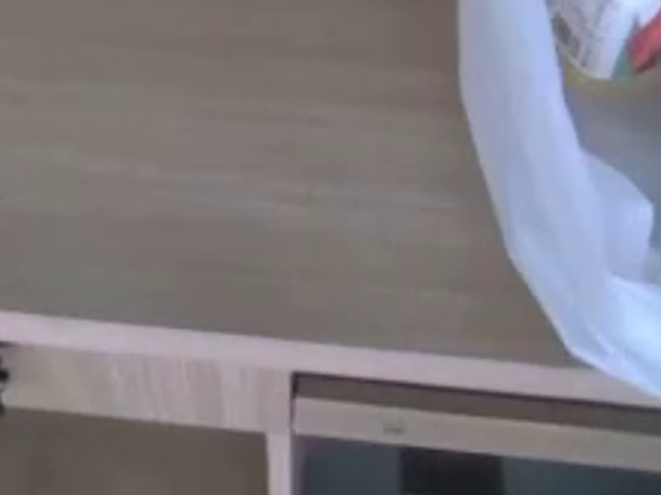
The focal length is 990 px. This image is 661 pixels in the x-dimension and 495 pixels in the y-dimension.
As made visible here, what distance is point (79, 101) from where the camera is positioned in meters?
0.493

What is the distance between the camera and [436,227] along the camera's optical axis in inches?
18.34

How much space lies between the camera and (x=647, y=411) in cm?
53.1

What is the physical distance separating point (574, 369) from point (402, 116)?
0.152m

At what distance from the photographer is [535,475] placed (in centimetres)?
115.3

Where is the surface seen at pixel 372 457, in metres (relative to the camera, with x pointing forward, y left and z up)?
(1.155, -0.048, -0.242)

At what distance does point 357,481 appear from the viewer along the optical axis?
1.135 metres

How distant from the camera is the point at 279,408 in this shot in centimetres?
53.1

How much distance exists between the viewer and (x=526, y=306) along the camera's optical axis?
0.446m

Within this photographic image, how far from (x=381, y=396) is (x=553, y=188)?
0.183 meters

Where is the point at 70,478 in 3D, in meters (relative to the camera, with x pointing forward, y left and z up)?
(0.992, 0.261, -0.233)

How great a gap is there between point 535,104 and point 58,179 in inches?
8.76

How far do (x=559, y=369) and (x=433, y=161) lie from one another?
0.119 m

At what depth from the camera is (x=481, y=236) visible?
465mm

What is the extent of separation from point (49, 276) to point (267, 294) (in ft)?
0.317

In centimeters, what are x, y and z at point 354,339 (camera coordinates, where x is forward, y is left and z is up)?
(43.1, -1.0, -4.0)

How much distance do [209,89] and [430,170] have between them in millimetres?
118

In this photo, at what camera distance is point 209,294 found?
437 mm
